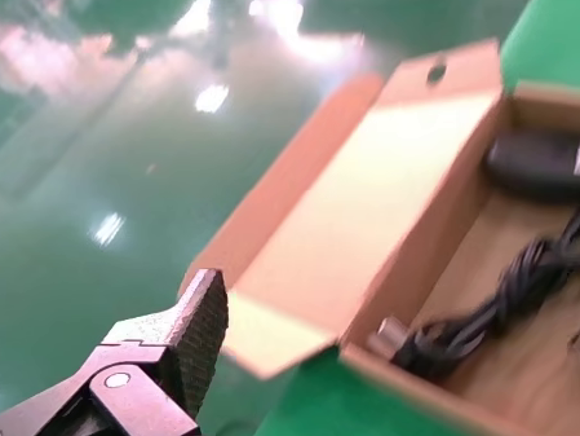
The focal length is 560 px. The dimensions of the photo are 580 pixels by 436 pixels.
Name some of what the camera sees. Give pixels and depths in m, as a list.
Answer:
- mouse [558,163]: 0.366 m

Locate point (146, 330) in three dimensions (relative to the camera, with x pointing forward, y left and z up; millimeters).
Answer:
(129, 31, -25)

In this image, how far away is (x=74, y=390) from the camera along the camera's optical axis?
0.110 m

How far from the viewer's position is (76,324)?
5.376 ft

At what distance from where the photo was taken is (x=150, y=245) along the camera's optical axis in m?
1.692

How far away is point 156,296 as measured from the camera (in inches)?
60.92

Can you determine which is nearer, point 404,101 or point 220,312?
point 220,312

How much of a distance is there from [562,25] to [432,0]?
4.468 feet

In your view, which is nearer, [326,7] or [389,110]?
[389,110]

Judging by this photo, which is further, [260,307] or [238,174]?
[238,174]

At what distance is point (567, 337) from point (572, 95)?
0.545 ft

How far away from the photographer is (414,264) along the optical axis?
0.377 meters

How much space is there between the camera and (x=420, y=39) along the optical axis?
1654mm

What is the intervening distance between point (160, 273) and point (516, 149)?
1.320 meters

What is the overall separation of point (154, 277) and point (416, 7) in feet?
3.704

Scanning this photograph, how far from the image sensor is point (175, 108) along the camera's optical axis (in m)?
2.067

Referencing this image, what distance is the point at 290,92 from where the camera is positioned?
5.906 ft

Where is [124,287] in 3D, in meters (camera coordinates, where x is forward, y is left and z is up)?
(1.633, 0.452, -0.197)
